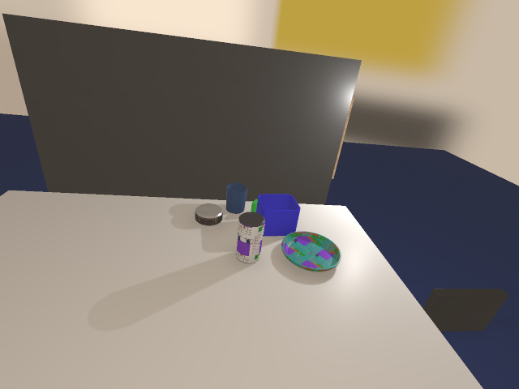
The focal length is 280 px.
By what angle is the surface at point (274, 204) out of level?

90 deg

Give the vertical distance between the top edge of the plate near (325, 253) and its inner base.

0.8 inches

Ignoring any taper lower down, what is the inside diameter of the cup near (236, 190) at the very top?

2.6 inches

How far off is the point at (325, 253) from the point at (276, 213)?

7.0 inches

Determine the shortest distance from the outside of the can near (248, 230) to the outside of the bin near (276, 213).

3.0 inches

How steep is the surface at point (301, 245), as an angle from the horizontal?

1 deg

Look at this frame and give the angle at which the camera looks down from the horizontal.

27 deg

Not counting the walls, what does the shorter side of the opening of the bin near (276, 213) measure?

3.7 inches

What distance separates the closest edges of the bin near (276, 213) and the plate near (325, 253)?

0.6 inches

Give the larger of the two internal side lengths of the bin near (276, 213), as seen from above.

4.3 inches

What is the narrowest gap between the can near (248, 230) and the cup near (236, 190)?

7.1 inches

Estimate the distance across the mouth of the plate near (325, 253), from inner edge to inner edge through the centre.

6.2 inches

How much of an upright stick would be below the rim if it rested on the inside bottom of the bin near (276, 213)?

3.4 inches

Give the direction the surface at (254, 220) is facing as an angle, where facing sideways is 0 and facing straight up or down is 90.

88 deg

